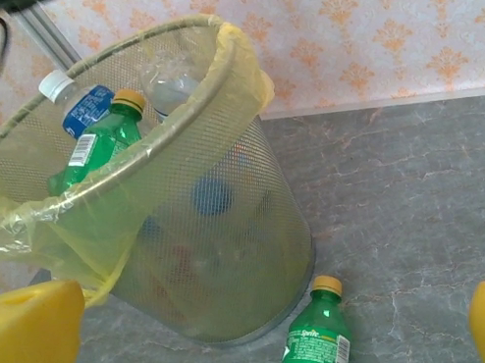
A tray lid slides in from the camera's right side. Which is hidden first: the blue label @ x=92, y=107 or the yellow cap @ x=324, y=282? -> the yellow cap
If the image is covered over from the top downward, is the yellow cap @ x=324, y=282 hidden before the blue label @ x=92, y=107? -> no
Rotate this image 180 degrees: would the blue label @ x=92, y=107 then appear higher than the green plastic bottle @ x=315, y=360? -> no
Suppose a hand presses on the camera-view right side of the blue label @ x=92, y=107 and shoves it sideways; will the blue label @ x=92, y=107 go away from the gripper or toward the gripper? -> away from the gripper
